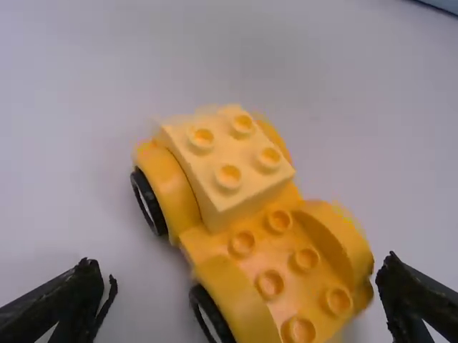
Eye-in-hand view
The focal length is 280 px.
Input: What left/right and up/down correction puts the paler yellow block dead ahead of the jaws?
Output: 0.004 metres left; 0.034 metres up
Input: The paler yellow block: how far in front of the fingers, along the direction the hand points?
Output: ~0.013 metres
